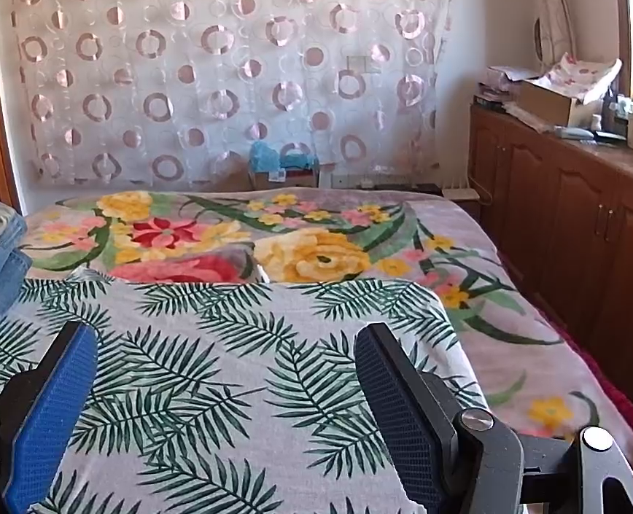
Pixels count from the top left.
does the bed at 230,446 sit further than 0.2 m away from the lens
Yes
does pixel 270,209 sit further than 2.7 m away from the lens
No
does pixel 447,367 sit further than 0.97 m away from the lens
No
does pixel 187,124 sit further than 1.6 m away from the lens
Yes
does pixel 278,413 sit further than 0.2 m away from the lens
Yes
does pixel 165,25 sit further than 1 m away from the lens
Yes
